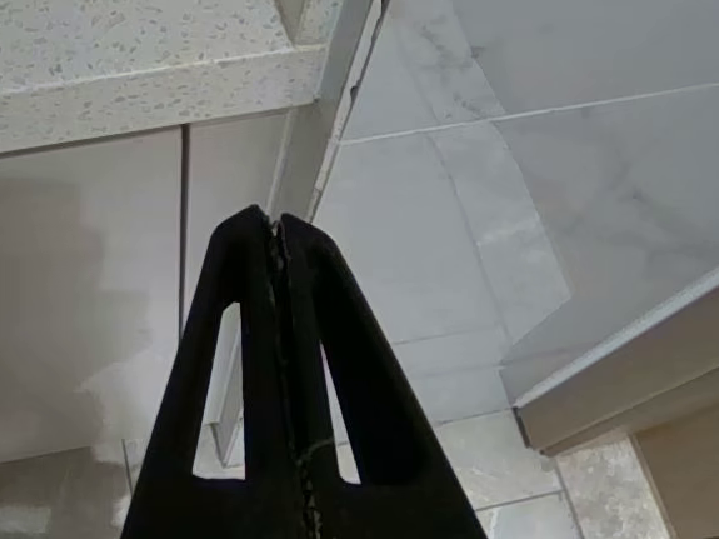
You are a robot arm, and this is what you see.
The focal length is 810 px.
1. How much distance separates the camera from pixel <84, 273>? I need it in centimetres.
52 cm
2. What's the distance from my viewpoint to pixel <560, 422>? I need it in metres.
1.18 m
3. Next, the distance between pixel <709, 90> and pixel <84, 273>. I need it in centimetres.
38 cm
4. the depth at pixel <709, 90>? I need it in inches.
18 in
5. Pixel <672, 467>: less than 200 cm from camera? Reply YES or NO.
YES
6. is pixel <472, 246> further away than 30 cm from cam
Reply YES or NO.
YES
